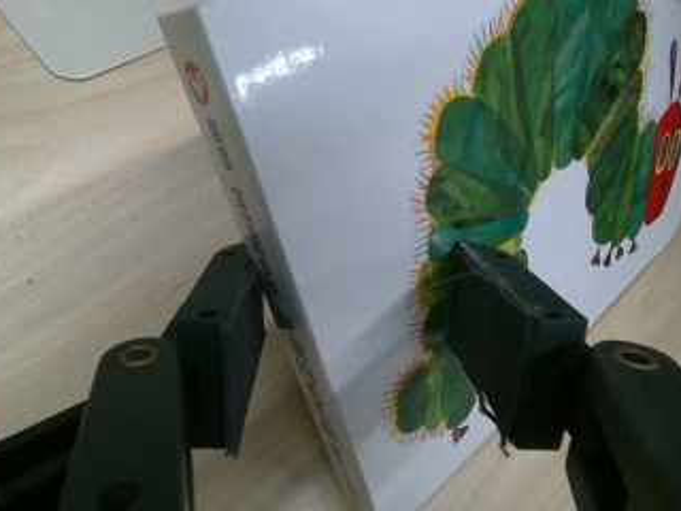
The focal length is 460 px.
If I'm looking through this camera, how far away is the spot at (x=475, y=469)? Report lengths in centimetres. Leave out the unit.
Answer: 15
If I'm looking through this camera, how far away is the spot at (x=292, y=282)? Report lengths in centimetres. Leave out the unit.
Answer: 8
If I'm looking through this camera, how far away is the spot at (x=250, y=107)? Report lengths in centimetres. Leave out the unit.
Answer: 7
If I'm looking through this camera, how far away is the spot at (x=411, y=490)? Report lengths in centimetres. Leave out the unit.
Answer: 12
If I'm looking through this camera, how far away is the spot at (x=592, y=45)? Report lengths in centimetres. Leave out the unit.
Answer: 12
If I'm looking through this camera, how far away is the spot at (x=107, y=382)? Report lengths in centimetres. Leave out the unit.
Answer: 6
